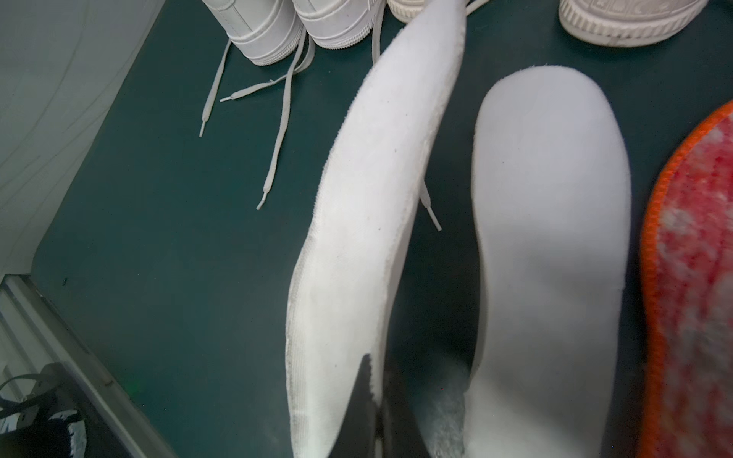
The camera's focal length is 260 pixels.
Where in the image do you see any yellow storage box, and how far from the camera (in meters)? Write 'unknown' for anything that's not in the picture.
unknown
Does point <399, 125> appear deeper in the image than point <281, 211>?
nope
Measure point <205, 350> to point <88, 208>, straight line. Answer in a sentence.
The straight-line distance between point <205, 350> and point <88, 208> is 0.304 m.
Where in the image do you see a white insole, and how far from the camera (in meters)? Write 'unknown' for anything that's not in the picture.
<368, 197>, 0.108 m
